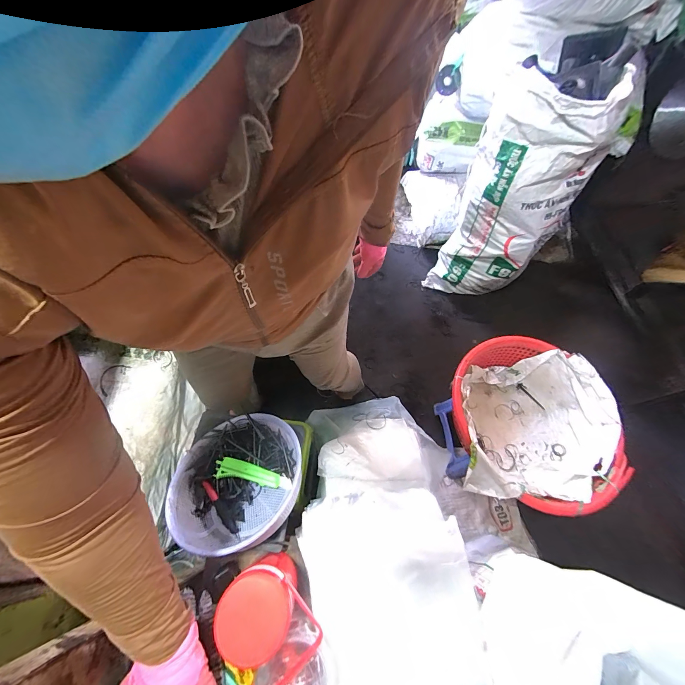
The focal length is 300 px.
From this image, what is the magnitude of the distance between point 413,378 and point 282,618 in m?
1.01

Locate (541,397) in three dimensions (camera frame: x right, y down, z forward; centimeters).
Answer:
(67.6, 18.6, 100.9)

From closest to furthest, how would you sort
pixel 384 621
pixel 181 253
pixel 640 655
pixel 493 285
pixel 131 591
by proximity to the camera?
pixel 181 253
pixel 131 591
pixel 384 621
pixel 640 655
pixel 493 285

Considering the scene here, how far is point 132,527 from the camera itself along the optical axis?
0.30 m

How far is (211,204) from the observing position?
6.95 inches

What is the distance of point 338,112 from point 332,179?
37 millimetres

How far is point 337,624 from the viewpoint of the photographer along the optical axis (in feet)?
1.66

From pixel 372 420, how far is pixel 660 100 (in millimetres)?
2113

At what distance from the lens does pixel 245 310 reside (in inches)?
10.48

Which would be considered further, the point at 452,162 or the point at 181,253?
the point at 452,162

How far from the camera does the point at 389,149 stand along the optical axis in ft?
0.72

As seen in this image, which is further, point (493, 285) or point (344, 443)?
point (493, 285)

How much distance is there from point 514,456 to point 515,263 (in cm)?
77.5

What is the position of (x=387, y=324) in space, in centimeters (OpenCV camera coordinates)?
(22.4, -8.7, 146.7)

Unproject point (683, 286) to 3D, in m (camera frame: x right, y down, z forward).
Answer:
(1.365, -0.223, 1.191)

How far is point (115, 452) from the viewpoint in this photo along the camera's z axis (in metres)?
0.27

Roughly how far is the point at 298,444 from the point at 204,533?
9.48 inches

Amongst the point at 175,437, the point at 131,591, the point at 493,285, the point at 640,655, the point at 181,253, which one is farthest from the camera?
the point at 493,285

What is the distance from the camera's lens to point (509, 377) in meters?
1.03

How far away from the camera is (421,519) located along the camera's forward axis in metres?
0.61

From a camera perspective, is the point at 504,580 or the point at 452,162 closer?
the point at 504,580

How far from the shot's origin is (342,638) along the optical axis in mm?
494

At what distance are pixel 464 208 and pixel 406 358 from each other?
0.68 meters
